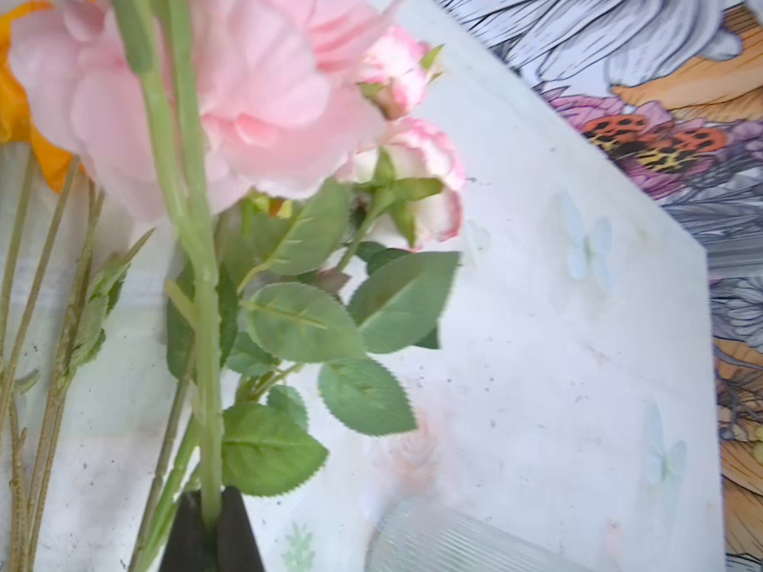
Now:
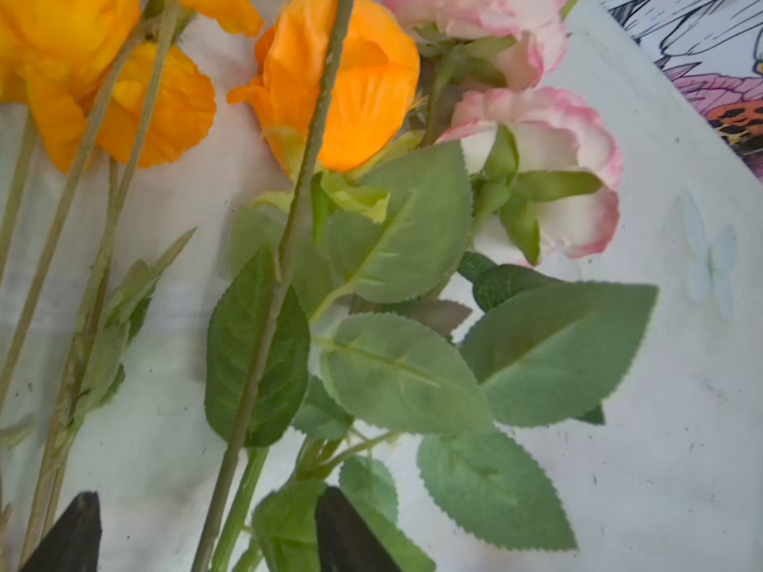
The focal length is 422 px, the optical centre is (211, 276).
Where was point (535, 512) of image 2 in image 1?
[395, 410]
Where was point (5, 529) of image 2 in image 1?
[22, 447]
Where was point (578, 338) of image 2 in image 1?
[416, 289]
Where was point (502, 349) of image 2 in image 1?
[372, 302]
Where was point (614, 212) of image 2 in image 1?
[458, 206]
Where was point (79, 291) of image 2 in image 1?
[69, 277]
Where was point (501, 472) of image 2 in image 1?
[373, 386]
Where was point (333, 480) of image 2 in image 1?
[260, 402]
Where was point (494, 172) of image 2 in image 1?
[381, 180]
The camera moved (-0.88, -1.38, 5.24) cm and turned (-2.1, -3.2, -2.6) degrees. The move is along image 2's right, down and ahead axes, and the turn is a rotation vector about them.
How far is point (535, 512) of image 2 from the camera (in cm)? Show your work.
In image 1: (395, 410)
Lens distortion: small, but non-square pixels can throw off triangulation
Depth: about 12.1 cm
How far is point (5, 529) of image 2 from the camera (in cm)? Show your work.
In image 1: (22, 447)
Lens distortion: small, but non-square pixels can throw off triangulation
Depth: about 12.5 cm
